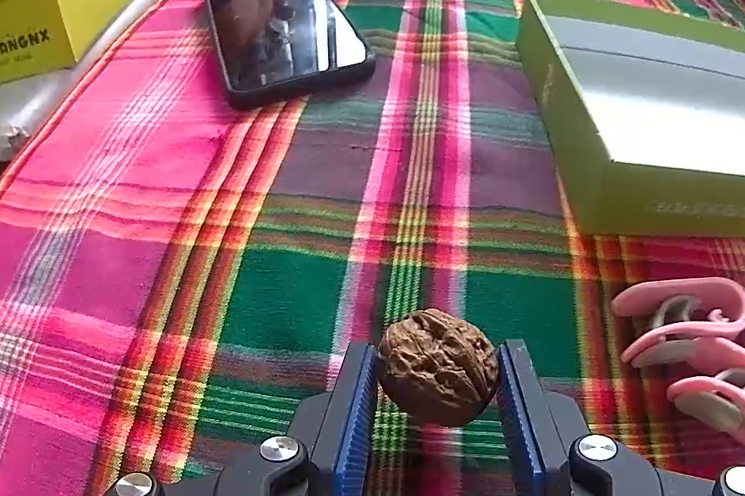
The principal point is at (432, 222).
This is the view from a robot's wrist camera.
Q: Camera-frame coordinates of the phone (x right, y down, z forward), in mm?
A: (-78, -106, 237)
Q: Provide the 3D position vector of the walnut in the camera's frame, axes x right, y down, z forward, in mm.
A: (0, 33, 106)
